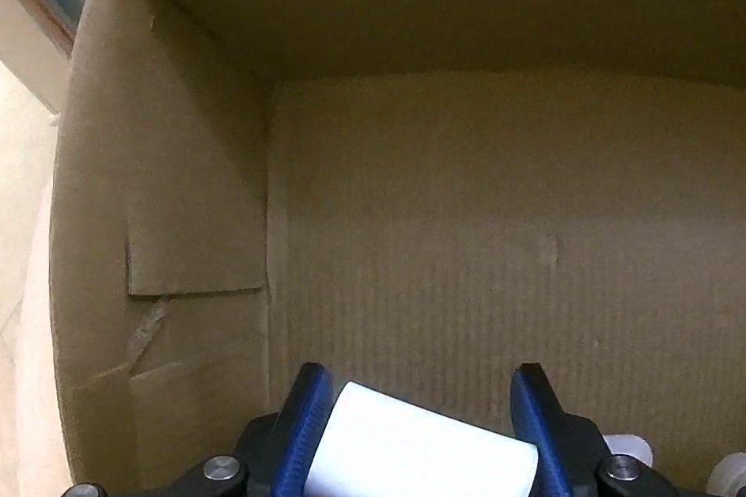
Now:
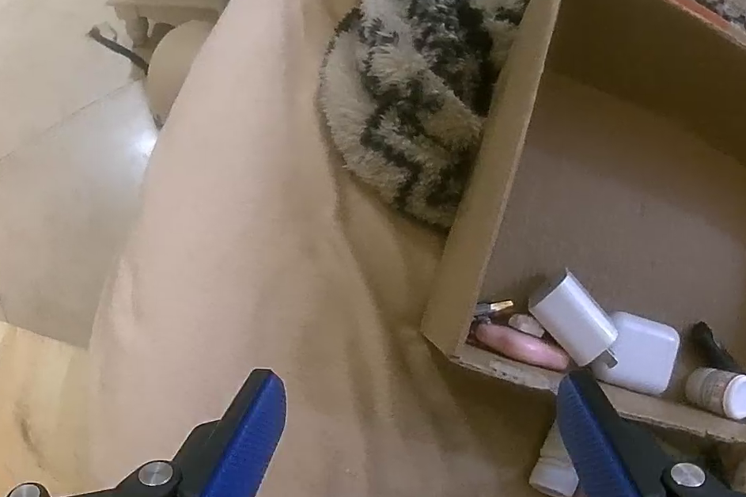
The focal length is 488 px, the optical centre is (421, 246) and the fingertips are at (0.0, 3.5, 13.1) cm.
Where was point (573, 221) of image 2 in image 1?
[429, 318]
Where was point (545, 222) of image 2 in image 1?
[379, 335]
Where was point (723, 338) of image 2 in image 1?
out of view
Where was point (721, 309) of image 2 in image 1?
out of view
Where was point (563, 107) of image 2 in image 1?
[349, 131]
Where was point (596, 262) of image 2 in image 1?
[491, 374]
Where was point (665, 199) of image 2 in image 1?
[599, 214]
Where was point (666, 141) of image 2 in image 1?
[574, 106]
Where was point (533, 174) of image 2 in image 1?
[340, 260]
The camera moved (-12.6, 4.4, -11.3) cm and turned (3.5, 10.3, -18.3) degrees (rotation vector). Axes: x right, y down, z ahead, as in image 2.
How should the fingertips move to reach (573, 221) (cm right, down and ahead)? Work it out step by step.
In image 1: (429, 318)
Lens distortion: small
Corrected for the turn = (429, 318) rotated by (-3.5, -10.3, 18.3) degrees = (313, 335)
Parallax in x = 313 − 573 = -260 px
Pixels from centre = 313 − 421 = -108 px
Depth = (focal length × move right − pixels from centre × move ahead) ÷ parallax = (488 × (-12.6) − (-108) × (-11.3)) ÷ (-260) = (-6148.8 − 1220.4) ÷ (-260) = -7369.2 ÷ (-260) = 28.3 cm
Right of the camera ≈ 9.1 cm
Down from the camera ≈ -1.5 cm
From the fingertips = (right, down, depth) − fingertips = (9.1, -1.5, 28.3) − (0.0, 3.5, 13.1) = (9.1, -5.0, 15.2) cm
Would closing now pinch that exact spot? no
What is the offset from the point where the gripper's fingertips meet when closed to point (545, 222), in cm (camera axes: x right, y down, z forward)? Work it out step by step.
In image 1: (379, 335)
Lens distortion: small
Corrected for the turn = (379, 335) rotated by (-3.5, -10.3, 18.3) degrees = (256, 337)
Parallax in x = 256 − 545 = -289 px
Pixels from centre = 256 − 421 = -165 px
Depth = (focal length × move right − pixels from centre × move ahead) ÷ parallax = (488 × (-12.6) − (-165) × (-11.3)) ÷ (-289) = (-6148.8 − 1864.5) ÷ (-289) = -8013.3 ÷ (-289) = 27.7 cm
Right of the camera ≈ 7.2 cm
Down from the camera ≈ -1.4 cm
From the fingertips = (right, down, depth) − fingertips = (7.2, -1.4, 27.7) − (0.0, 3.5, 13.1) = (7.2, -4.9, 14.6) cm
Would closing now pinch that exact spot? no
